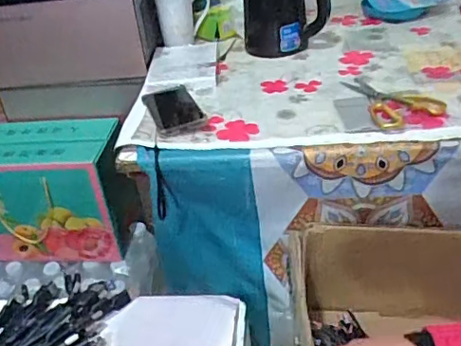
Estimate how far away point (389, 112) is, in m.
0.854
